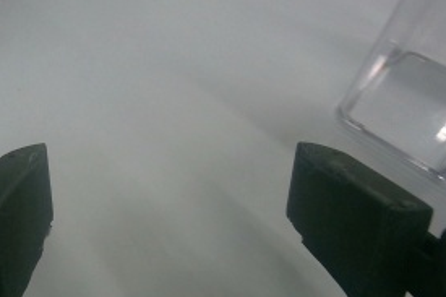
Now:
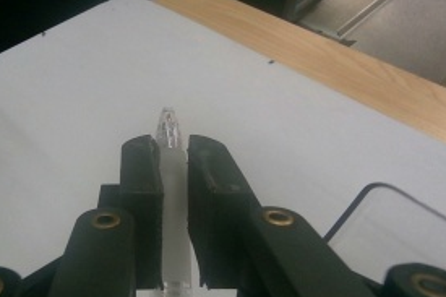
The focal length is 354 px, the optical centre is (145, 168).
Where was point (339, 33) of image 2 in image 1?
out of view
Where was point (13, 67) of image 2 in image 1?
out of view
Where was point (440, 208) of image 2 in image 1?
out of view
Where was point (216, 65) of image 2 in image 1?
out of view
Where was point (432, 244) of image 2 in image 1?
out of view
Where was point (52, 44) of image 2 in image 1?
out of view
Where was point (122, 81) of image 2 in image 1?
out of view
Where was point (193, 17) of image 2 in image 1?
out of view
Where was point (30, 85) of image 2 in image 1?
out of view
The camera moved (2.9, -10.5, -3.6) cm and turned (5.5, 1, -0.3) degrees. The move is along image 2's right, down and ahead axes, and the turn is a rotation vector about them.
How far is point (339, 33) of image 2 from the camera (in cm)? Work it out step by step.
Same point in image 1: out of view, so can't triangulate
Estimated depth ≈ 156.1 cm
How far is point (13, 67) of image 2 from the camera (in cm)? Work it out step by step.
Same point in image 1: out of view, so can't triangulate
Estimated depth ≈ 34.1 cm
